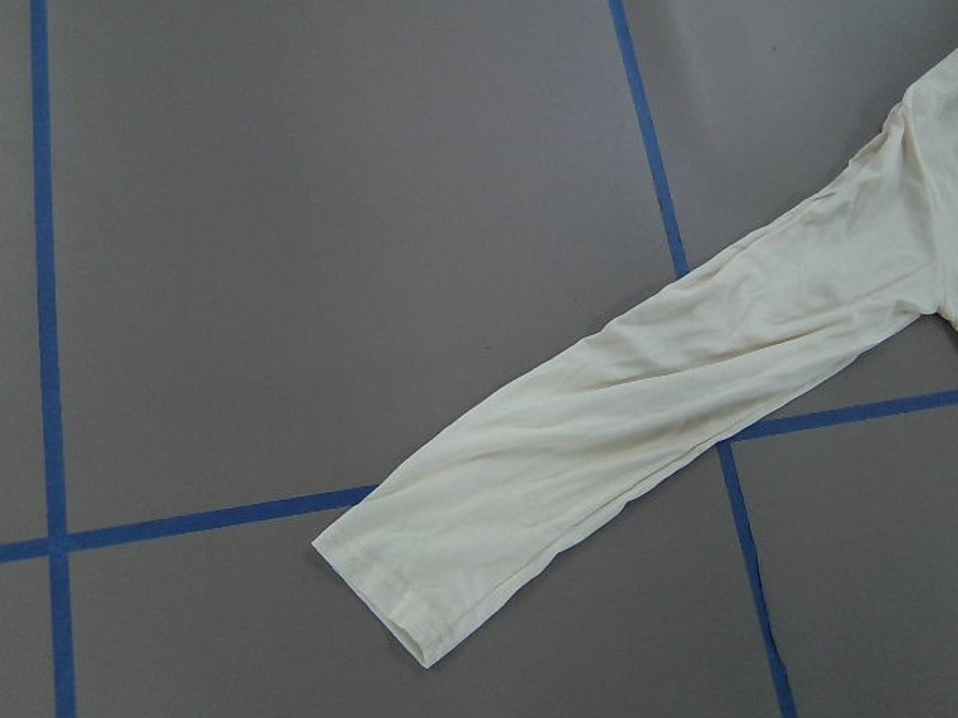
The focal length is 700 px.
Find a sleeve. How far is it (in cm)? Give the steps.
Pixel: (574, 440)
Edges: (639, 305), (734, 433)
Size in pixels = √((734 - 639)² + (433 - 305)²) = 159 px
Physical size ≈ 10.3 cm
Depth = focal length × physical size / size in pixels = 700 × 10.3 / 159 = 45.3 cm
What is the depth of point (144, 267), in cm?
42.3
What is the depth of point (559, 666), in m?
0.407
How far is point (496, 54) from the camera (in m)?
0.494
